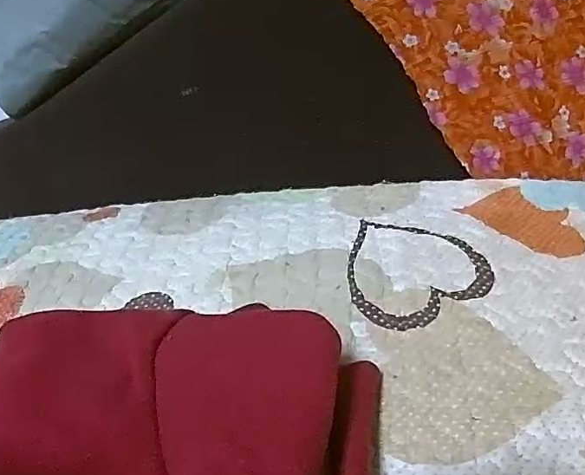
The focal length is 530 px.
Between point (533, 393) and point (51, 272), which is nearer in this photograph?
point (533, 393)

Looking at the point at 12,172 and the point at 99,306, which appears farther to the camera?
the point at 12,172

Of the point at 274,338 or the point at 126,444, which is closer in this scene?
the point at 126,444

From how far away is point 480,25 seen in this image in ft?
1.395

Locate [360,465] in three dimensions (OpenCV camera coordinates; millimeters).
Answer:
(33, 98, 222)

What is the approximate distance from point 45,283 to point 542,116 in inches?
18.35

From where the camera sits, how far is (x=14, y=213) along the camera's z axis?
22.90 inches

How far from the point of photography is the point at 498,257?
36.7 cm

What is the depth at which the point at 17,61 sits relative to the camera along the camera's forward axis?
0.509m

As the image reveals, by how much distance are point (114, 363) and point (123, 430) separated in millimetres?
46

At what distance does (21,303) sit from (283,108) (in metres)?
0.289

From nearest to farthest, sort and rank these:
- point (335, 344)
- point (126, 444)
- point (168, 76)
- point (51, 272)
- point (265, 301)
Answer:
point (126, 444), point (335, 344), point (265, 301), point (51, 272), point (168, 76)

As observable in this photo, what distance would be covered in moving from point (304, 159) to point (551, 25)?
0.893ft

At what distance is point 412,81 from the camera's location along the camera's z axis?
18.21 inches

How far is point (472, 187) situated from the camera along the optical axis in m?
0.472

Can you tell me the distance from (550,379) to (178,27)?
0.414 metres

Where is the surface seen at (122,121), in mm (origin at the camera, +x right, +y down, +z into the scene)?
(-163, -124, 520)

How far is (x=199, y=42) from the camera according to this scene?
1.558 feet

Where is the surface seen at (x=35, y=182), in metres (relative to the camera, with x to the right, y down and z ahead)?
(-0.282, -0.076, 0.561)

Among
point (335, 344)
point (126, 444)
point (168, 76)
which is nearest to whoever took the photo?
point (126, 444)

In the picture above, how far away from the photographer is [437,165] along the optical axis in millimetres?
498

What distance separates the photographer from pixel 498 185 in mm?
472

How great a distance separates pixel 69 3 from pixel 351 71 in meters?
0.276
